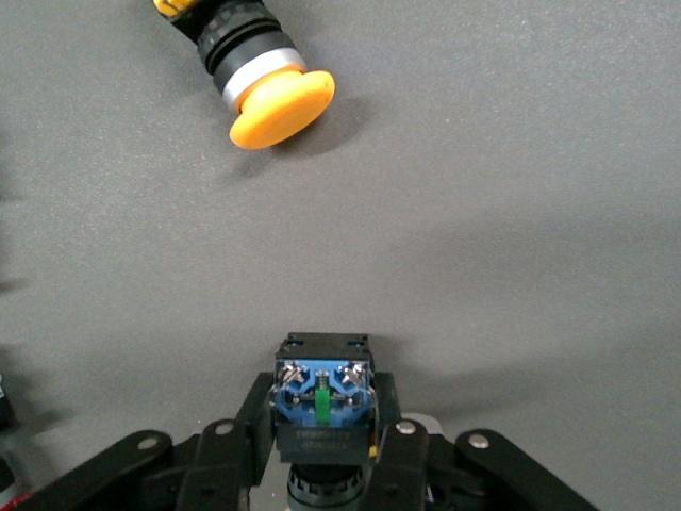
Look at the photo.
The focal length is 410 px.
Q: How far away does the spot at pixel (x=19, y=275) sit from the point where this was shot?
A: 16.9 centimeters.
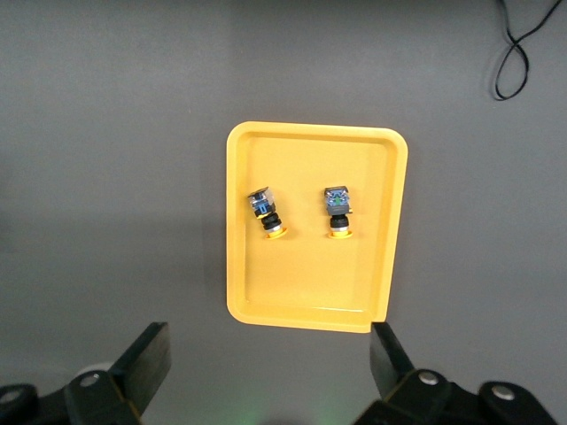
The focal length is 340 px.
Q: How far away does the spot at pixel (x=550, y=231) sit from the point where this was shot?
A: 53.2 centimeters.
